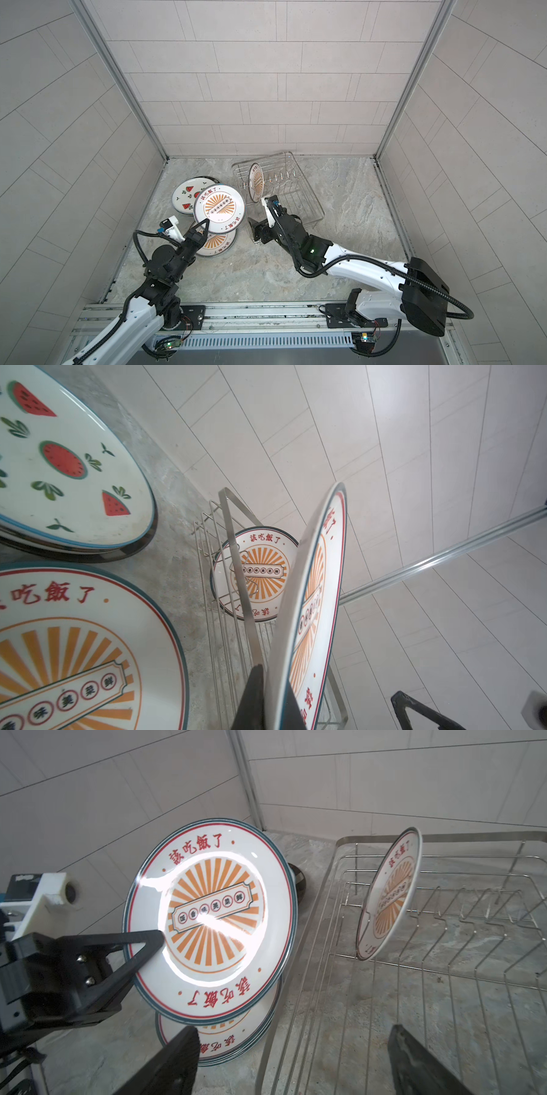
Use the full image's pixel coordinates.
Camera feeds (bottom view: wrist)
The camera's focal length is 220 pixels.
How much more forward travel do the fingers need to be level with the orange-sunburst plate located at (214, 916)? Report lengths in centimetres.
13.2
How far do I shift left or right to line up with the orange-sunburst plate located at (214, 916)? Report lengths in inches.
left 2.7
